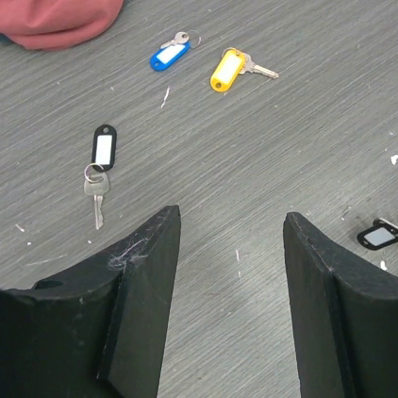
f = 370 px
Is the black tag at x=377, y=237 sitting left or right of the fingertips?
right
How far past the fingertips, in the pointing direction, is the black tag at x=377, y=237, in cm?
8.4 cm
